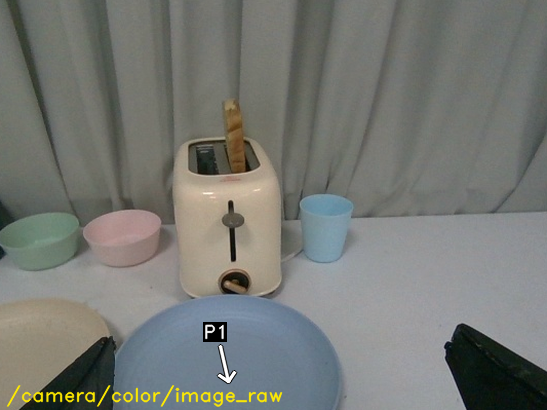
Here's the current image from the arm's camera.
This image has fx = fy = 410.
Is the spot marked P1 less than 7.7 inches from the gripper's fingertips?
No
